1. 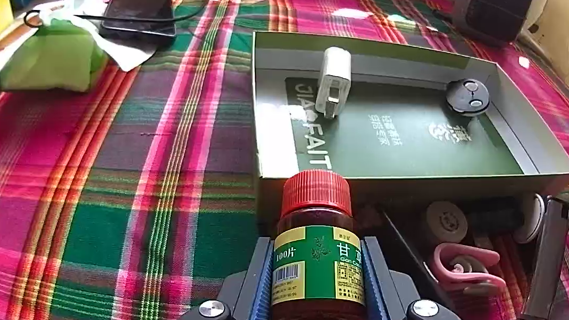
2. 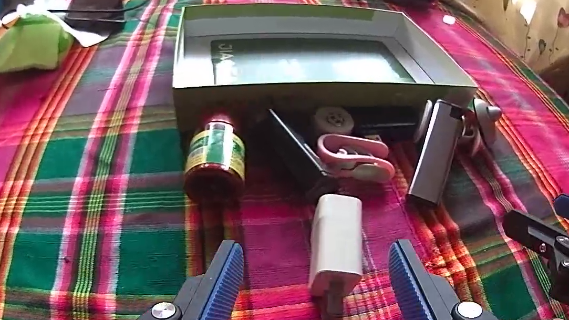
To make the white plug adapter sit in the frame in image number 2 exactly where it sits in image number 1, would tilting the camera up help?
no

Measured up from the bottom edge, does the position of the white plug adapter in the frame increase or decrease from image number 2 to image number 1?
increase

